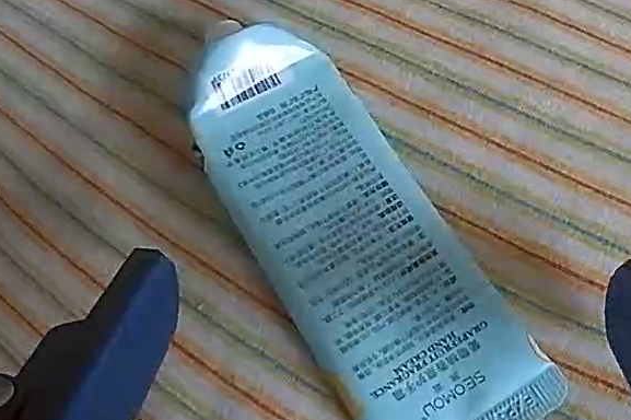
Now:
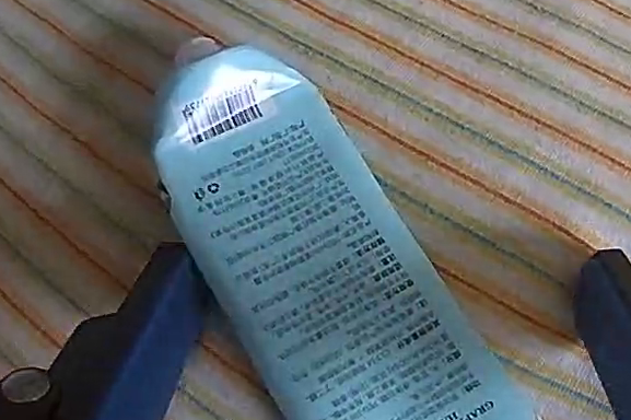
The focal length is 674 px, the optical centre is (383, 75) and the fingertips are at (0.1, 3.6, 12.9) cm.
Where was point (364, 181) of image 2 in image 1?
[371, 134]
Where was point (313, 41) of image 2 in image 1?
[326, 18]
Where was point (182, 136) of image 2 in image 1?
[212, 103]
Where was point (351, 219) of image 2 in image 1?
[359, 166]
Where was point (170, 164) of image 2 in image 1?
[202, 127]
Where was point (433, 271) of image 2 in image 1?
[433, 209]
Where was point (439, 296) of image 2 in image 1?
[437, 230]
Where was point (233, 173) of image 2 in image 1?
[257, 132]
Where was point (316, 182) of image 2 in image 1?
[329, 136]
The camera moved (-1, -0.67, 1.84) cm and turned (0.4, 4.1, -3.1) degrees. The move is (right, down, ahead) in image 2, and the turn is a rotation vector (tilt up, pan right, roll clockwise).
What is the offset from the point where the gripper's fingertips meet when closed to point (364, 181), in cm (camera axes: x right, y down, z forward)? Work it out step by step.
Match in image 1: (371, 134)
Lens distortion: small
With the camera's turn undone = (371, 134) rotated by (-0.4, -4.1, 3.1) degrees = (319, 137)
Shift in x = 319 − 364 = -45 px
Pixels from centre = 319 − 383 = -64 px
Depth = (focal length × move right − pixels from centre × move ahead) ÷ shift = (674 × (-1) − (-64) × 1.84) ÷ (-45) = (-674 − (-117.76)) ÷ (-45) = -556.24 ÷ (-45) = 12.4 cm
Right of the camera = (x − centre x) × depth ÷ focal length = (364 − 383) × 12.4 ÷ 674 = -0.3 cm
Down from the camera = (y − centre y) × depth ÷ focal length = (181 − 75) × 12.4 ÷ 674 = 2.0 cm
From the fingertips = (right, down, depth) − fingertips = (-0.3, 2.0, 12.4) − (0.1, 3.6, 12.9) = (-0.4, -1.6, -0.5) cm
Is that point where the fingertips would close? maybe
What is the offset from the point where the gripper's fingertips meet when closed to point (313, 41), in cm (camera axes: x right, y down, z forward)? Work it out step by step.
Match in image 1: (326, 18)
Lens distortion: small
With the camera's turn undone = (326, 18) rotated by (-0.4, -4.1, 3.1) degrees = (280, 18)
Shift in x = 280 − 313 = -33 px
Pixels from centre = 280 − 383 = -103 px
Depth = (focal length × move right − pixels from centre × move ahead) ÷ shift = (674 × (-1) − (-103) × 1.84) ÷ (-33) = (-674 − (-189.52)) ÷ (-33) = -484.48 ÷ (-33) = 14.7 cm
Right of the camera = (x − centre x) × depth ÷ focal length = (313 − 383) × 14.7 ÷ 674 = -1.5 cm
Down from the camera = (y − centre y) × depth ÷ focal length = (41 − 75) × 14.7 ÷ 674 = -0.7 cm
From the fingertips = (right, down, depth) − fingertips = (-1.5, -0.7, 14.7) − (0.1, 3.6, 12.9) = (-1.6, -4.3, 1.8) cm
Is that point where the fingertips would close? no
